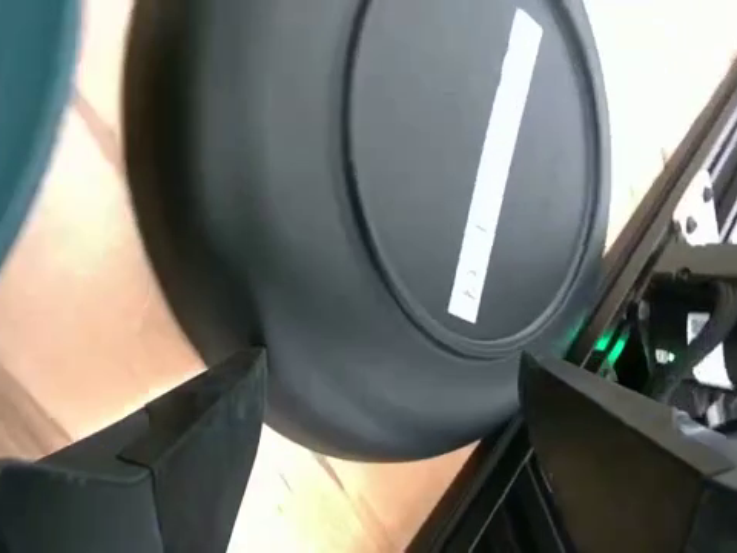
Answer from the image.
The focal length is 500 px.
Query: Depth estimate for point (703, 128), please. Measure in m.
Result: 0.331
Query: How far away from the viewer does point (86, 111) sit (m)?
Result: 0.100
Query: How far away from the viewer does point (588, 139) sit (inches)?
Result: 7.5
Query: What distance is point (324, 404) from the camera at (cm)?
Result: 12.2
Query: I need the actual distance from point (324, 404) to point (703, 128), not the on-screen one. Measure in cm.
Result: 33.7
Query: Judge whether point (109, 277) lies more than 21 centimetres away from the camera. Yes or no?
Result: No.
